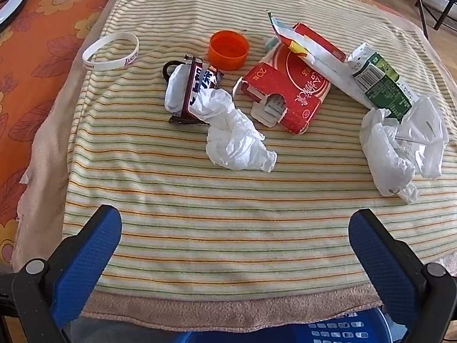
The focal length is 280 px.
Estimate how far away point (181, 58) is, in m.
0.310
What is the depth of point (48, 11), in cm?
37.4
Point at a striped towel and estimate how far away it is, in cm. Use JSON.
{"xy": [207, 233], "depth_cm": 21.2}
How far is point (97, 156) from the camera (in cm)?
22.9
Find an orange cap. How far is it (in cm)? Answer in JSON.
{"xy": [227, 45], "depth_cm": 32.4}
